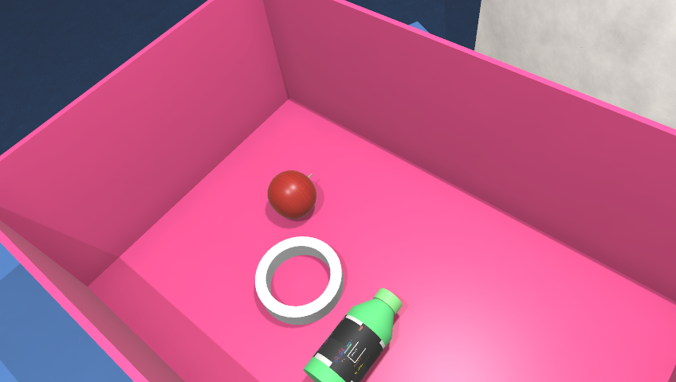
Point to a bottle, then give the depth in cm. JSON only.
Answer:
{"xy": [355, 341], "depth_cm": 50.1}

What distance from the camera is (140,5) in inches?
89.63

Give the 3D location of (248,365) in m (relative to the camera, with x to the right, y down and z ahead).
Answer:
(-0.099, 0.193, 0.552)

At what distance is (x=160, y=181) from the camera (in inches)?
25.37

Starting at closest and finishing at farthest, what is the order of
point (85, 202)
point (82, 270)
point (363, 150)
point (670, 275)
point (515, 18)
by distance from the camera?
point (670, 275)
point (85, 202)
point (82, 270)
point (363, 150)
point (515, 18)

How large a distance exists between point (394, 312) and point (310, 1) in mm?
362

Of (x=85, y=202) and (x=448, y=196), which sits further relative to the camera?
(x=448, y=196)

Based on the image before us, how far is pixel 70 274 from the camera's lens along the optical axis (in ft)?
1.96

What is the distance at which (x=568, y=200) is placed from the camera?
53.3cm

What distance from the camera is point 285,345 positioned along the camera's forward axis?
56.0 cm

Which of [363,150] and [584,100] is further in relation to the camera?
[363,150]

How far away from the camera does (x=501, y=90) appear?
0.48m

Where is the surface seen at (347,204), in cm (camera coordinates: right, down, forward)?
(1.3, 1.8, 65.6)

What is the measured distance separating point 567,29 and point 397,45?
0.35m

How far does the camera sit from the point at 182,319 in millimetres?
592

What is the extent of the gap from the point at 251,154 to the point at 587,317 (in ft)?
1.55

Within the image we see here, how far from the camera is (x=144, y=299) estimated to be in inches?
24.10

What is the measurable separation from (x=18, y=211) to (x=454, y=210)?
487 millimetres
